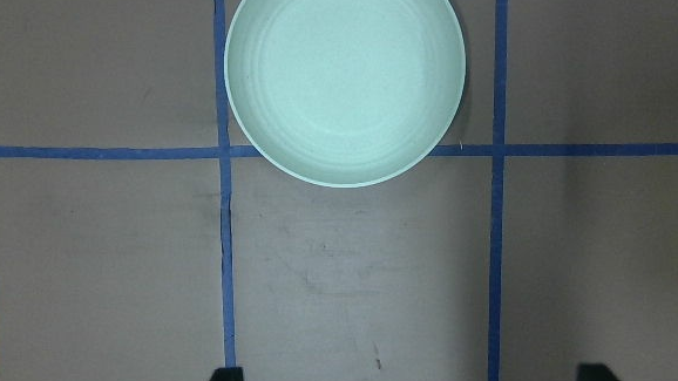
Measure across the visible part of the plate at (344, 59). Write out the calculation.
Real size ≈ 20.0 cm
Opposite edges: (224, 63), (465, 63)
Size in pixels = 465 − 224 = 241 px
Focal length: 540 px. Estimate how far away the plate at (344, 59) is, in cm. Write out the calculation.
Depth = focal length × real size / size in pixels = 540 × 20.0 / 241 = 44.8 cm
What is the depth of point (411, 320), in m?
0.49
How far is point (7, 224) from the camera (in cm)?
51.4
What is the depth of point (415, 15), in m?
0.46
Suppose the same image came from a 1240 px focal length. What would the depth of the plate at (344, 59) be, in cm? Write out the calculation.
Depth = focal length × real size / size in pixels = 1240 × 20.0 / 241 = 102.9 cm
